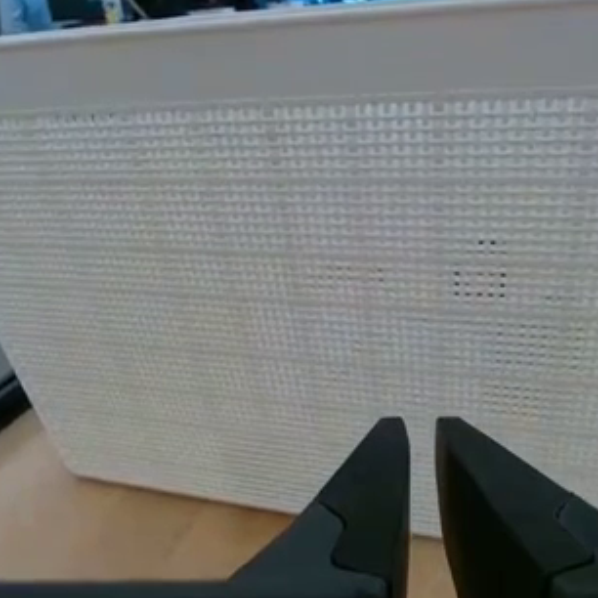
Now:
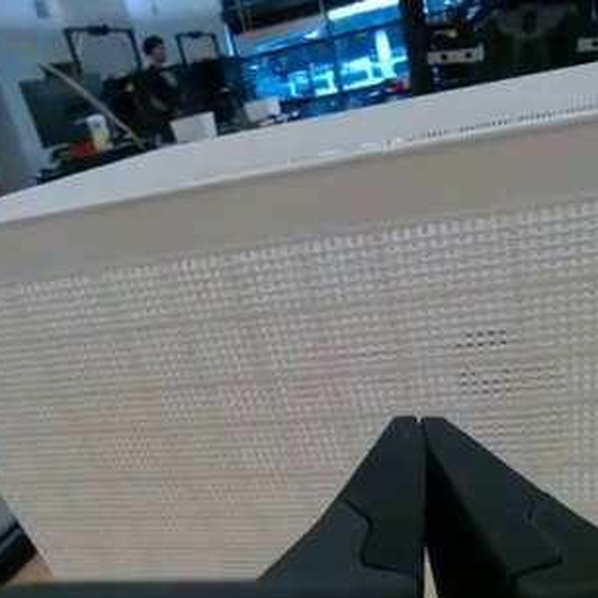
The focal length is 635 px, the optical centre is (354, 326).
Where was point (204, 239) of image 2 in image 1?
[248, 87]
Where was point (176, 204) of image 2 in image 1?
[223, 42]
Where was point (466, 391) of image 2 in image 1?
[504, 292]
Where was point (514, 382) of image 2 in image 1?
[558, 288]
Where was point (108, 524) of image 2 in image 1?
[106, 391]
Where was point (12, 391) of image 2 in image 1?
[19, 238]
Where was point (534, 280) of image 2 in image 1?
out of view
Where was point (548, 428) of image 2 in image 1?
[583, 343]
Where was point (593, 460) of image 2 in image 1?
out of view
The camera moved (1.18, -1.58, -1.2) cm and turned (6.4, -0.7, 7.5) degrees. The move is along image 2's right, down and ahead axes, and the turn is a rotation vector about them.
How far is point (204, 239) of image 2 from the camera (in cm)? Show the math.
Match in image 1: (248, 87)
Lens distortion: small
Corrected for the turn = (248, 87) rotated by (-6.4, 0.7, -7.5) degrees = (235, 180)
Parallax in y = 180 - 239 = -59 px
Pixels from centre = 180 - 326 = -146 px
Depth = (focal length × move down - pixels from centre × move ahead) / parallax = (635 × (-1.58) - (-146) × (-1.2)) / (-59) = (-1003.3 - 175.2) / (-59) = -1178.5 / (-59) = 20.0 cm
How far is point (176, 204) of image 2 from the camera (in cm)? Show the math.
Match in image 1: (223, 42)
Lens distortion: small
Corrected for the turn = (223, 42) rotated by (-6.4, 0.7, -7.5) degrees = (206, 142)
Parallax in y = 142 - 204 = -62 px
Pixels from centre = 142 - 326 = -184 px
Depth = (focal length × move down - pixels from centre × move ahead) / parallax = (635 × (-1.58) - (-184) × (-1.2)) / (-62) = (-1003.3 - 220.8) / (-62) = -1224.1 / (-62) = 19.7 cm
